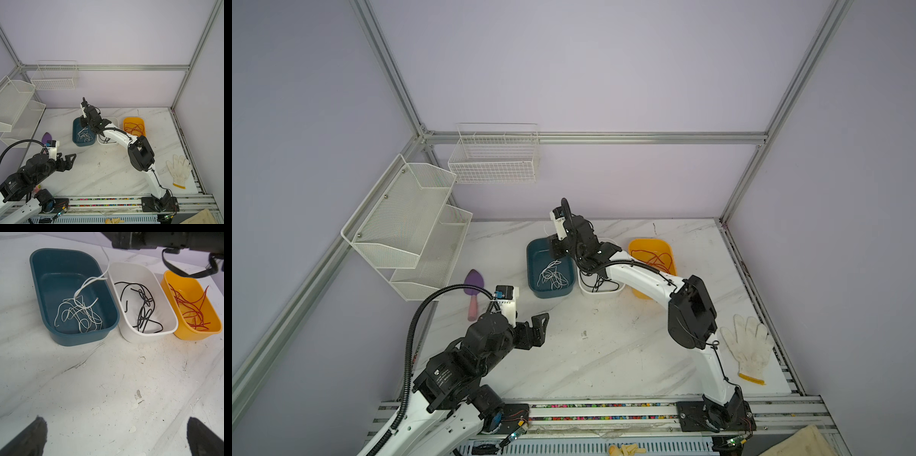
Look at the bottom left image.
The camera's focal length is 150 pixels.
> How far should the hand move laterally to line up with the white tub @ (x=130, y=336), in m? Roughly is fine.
0.03 meters to the right.
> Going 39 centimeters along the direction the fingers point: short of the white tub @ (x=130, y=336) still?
No.
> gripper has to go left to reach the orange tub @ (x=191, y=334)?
No.
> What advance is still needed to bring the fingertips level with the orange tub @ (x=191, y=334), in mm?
331 millimeters.
